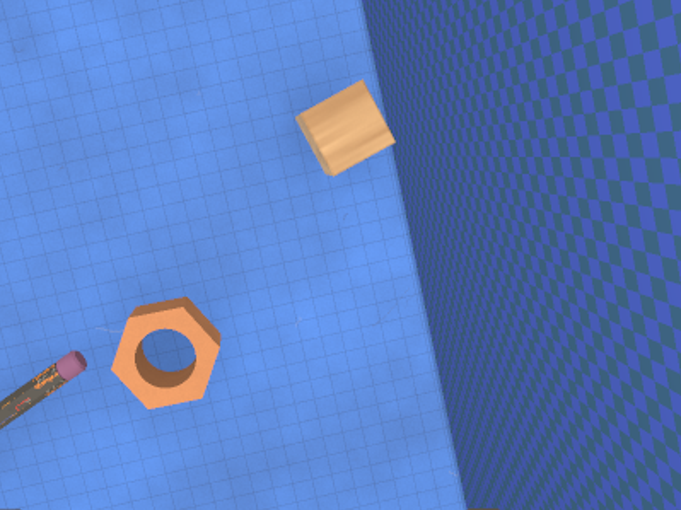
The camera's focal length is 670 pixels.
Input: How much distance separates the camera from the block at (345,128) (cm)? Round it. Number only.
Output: 25
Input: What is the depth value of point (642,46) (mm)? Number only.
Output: 363
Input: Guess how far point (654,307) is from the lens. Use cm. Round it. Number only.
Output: 42
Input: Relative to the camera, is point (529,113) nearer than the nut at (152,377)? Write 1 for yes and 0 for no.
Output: 0
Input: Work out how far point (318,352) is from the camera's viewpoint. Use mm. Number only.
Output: 294
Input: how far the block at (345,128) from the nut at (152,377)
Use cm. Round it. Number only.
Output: 13
